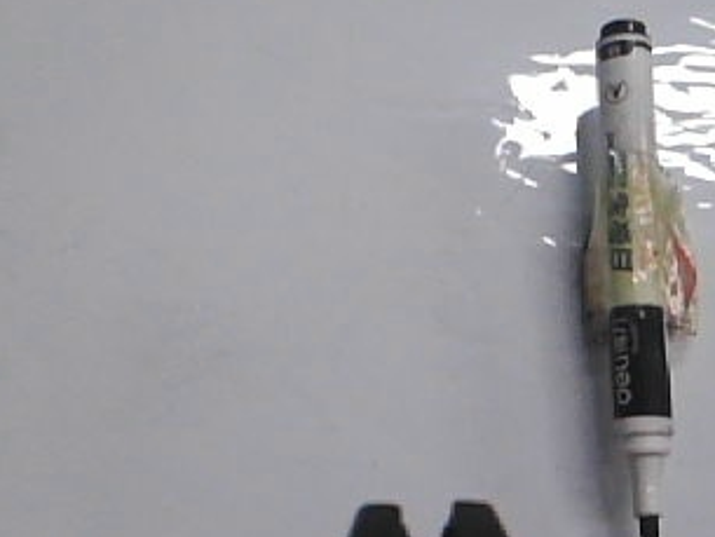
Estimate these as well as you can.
If you stretched a string from the spot at pixel (261, 97) straight to the spot at pixel (540, 59), how long would it be? Round it. -> ~8 cm
Is the spot at pixel (296, 470) set back farther from the camera than the spot at pixel (242, 24)? Write 1 for yes and 0 for no. -> 0
What is the distance between the camera and the spot at pixel (615, 5)? Round it. -> ~34 cm
In this picture, how far from the camera is the spot at pixel (498, 423)? Round it. -> ~30 cm
